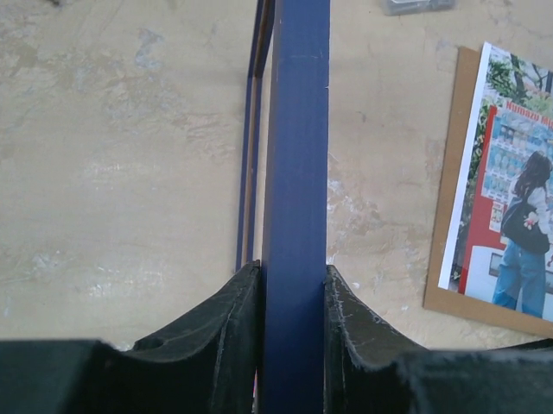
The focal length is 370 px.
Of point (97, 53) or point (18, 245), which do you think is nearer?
point (18, 245)

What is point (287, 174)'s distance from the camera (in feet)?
0.405

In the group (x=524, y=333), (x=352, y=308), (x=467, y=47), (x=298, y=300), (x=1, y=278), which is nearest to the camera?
(x=352, y=308)

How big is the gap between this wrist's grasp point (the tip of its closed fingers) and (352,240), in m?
0.333

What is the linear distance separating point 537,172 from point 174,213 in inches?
20.36

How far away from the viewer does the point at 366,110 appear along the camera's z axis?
510mm

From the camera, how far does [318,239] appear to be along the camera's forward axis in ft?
0.394

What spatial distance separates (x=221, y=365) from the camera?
75mm

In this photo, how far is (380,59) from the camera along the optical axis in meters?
0.531

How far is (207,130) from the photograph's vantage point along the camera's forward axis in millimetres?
477

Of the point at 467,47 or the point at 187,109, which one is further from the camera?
the point at 467,47

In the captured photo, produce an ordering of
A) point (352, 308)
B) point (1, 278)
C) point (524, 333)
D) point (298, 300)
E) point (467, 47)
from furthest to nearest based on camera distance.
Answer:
point (467, 47) → point (524, 333) → point (1, 278) → point (298, 300) → point (352, 308)

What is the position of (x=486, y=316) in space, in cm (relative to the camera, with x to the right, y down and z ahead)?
(27.8, 14.6, 46.1)

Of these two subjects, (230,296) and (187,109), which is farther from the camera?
(187,109)

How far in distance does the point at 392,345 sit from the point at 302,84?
9.3cm

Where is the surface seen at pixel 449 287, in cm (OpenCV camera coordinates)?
(22.7, 10.6, 46.4)

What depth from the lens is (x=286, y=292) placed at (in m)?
0.118

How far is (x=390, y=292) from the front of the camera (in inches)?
18.07

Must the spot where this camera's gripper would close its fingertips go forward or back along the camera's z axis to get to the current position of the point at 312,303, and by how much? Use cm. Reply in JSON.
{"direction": "back", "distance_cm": 3.1}

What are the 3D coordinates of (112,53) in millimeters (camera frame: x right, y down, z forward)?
(-203, -192, 484)

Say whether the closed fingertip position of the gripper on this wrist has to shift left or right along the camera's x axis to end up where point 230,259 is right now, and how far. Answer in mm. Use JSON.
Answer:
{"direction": "left", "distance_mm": 60}

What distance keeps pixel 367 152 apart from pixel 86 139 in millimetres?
348

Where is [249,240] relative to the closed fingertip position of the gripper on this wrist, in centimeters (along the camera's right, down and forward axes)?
(-3.8, 1.4, 30.1)

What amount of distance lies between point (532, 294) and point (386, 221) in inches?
9.11

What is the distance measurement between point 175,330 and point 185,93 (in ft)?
1.459

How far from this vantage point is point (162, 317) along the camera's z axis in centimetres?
42.4

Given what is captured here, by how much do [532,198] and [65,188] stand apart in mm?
617
